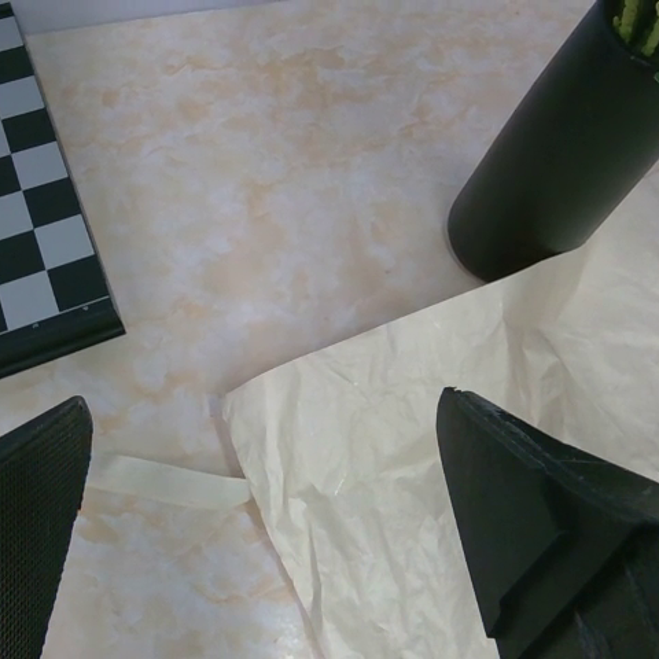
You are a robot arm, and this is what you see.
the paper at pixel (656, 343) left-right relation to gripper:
Right
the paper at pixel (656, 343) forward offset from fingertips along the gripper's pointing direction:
202 mm
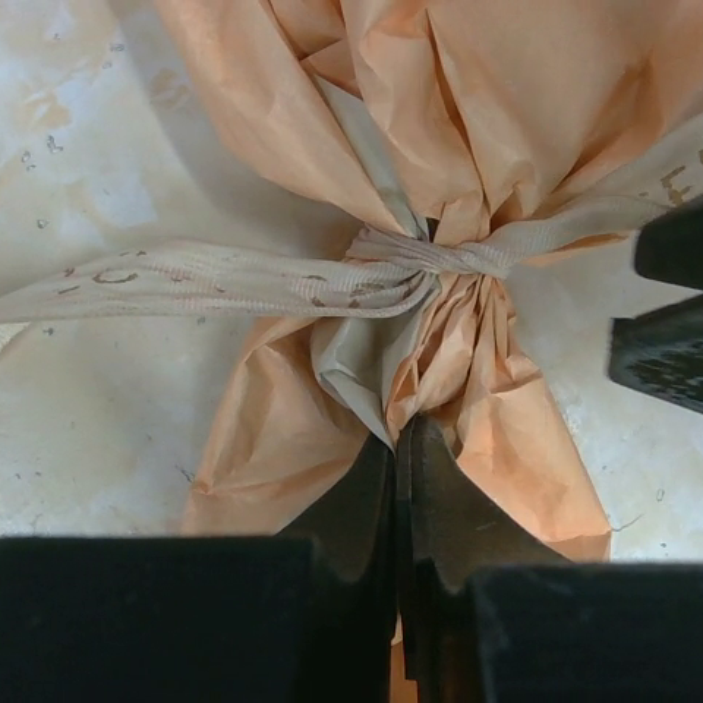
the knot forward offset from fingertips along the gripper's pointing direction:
20 mm
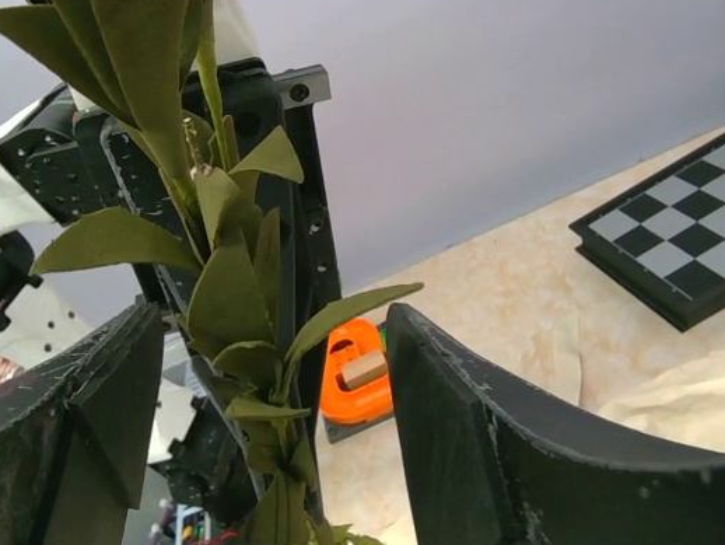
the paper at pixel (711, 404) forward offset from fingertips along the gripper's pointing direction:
103 mm
